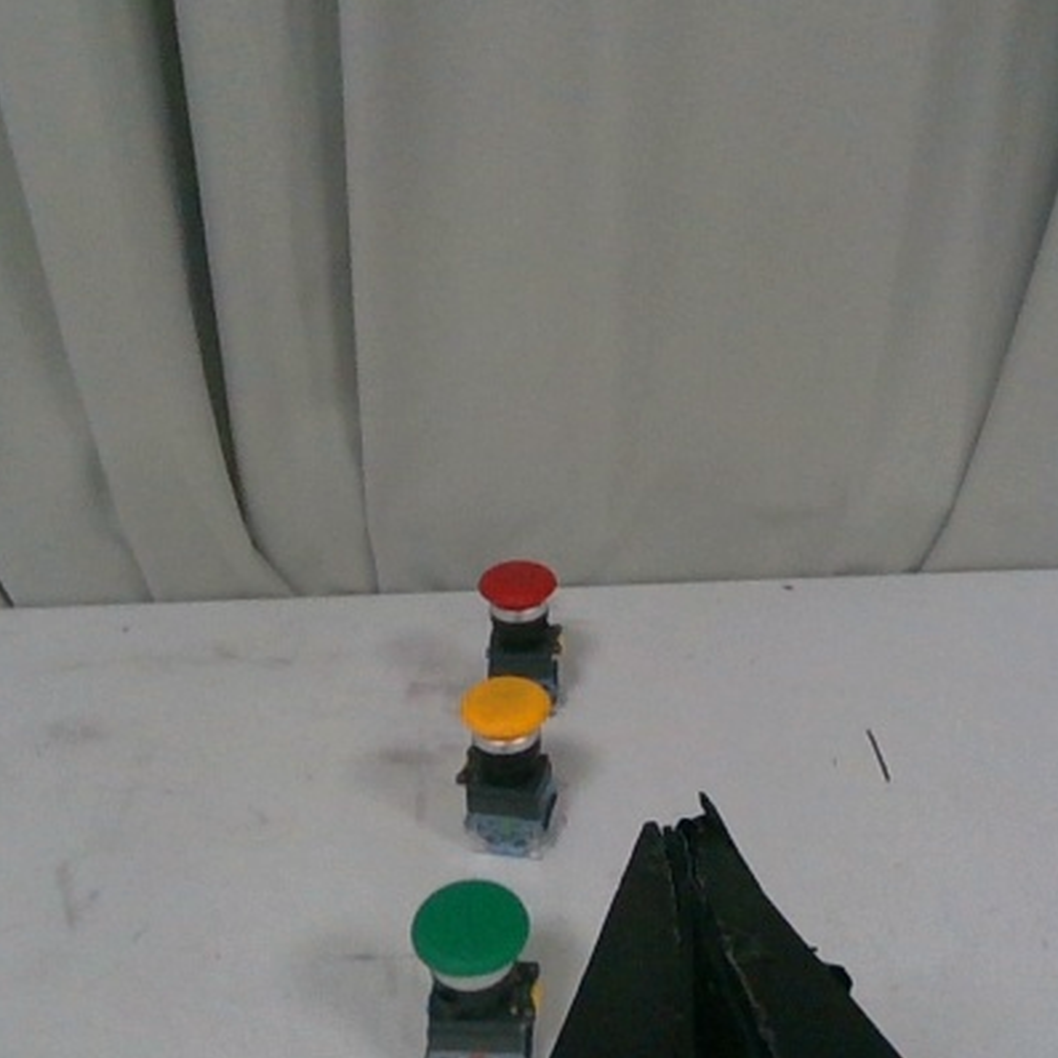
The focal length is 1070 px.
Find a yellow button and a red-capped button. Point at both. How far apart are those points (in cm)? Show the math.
Yellow button: pixel (507, 710), depth: about 42.9 cm
Red-capped button: pixel (521, 584), depth: about 50.8 cm
Difference across the image: about 5.2 cm
Depth difference = 50.8 - 42.9 = 7.9 cm
Straight-line distance = sqrt(difference across the image^2 + depth difference^2) = sqrt(5.2^2 + 7.9^2) = 9.5 cm
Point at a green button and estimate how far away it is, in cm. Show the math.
Position in the image: (473, 923)
Opposite edges: (411, 928), (529, 928)
Size in the image = 529 - 411 = 118 px
Physical size: about 3.7 cm
Depth = focal length * physical size / size in the image = 1070 * 3.7 / 118 = 33.6 cm
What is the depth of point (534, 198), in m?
0.49
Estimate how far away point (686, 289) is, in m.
0.52
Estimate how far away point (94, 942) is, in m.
0.43
